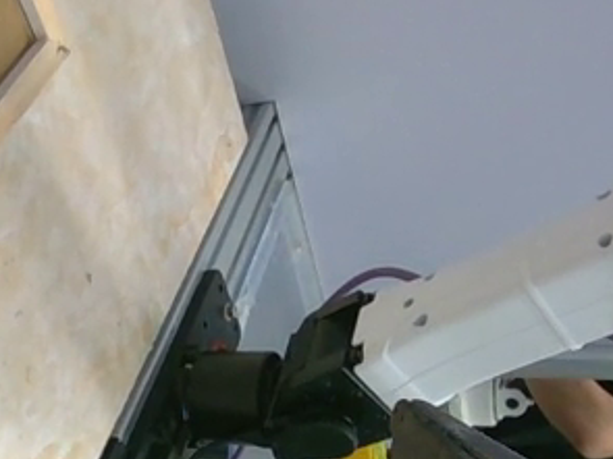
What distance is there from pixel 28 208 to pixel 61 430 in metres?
0.121

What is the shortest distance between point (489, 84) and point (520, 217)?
0.136 meters

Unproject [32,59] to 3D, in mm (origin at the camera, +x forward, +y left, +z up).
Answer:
(448, 140, 87)

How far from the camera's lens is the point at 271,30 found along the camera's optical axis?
0.781 metres

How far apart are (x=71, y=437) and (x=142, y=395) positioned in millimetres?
81

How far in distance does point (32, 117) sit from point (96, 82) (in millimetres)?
73

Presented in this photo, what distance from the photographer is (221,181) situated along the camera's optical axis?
0.704m

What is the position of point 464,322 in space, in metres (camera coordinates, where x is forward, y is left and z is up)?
(0.477, -0.077, -0.048)

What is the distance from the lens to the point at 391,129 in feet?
2.692

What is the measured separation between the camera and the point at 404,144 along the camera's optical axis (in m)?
0.829

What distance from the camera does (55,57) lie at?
0.472 metres

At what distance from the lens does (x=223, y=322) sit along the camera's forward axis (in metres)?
0.666

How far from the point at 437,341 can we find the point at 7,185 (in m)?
0.236

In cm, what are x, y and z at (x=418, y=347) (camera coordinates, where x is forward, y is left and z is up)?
(49.3, -5.7, -6.4)

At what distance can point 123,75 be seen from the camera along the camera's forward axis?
55.3cm

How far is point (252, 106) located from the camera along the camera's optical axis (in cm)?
82.2

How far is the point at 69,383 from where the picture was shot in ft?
1.546
